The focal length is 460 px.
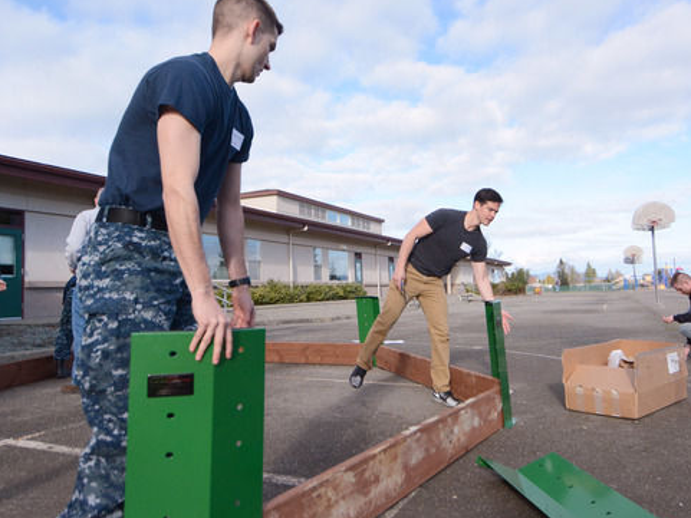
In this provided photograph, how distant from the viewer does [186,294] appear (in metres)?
1.73

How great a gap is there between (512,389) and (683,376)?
57.2 inches

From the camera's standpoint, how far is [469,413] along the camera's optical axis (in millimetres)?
3006

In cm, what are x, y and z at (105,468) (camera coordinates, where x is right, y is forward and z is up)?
(-78, 147, -68)

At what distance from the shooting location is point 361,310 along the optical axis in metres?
6.12

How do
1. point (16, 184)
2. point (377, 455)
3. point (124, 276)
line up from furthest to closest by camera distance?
point (16, 184) > point (377, 455) > point (124, 276)

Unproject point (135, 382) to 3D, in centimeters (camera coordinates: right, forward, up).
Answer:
(-59, 128, -35)

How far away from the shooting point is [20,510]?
2.21 meters

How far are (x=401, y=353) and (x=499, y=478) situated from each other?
304 cm

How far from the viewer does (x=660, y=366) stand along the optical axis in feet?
13.0

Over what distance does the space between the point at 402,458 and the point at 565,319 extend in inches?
514

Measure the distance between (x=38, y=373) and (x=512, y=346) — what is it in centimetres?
715

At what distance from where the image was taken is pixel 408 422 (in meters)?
3.66

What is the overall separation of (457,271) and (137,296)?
142 feet

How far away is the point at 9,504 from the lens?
2270 millimetres

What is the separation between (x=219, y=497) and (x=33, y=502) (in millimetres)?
1646

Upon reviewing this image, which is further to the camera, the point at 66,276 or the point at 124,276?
the point at 66,276

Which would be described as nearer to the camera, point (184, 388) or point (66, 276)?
point (184, 388)

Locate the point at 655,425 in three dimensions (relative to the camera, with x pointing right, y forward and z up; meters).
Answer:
(2.32, 3.57, -1.25)

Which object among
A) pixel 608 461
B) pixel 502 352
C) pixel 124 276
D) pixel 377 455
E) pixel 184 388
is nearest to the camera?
pixel 184 388

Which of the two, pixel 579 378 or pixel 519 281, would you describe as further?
pixel 519 281

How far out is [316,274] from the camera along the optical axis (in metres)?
24.2

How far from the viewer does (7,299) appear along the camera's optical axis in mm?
11329
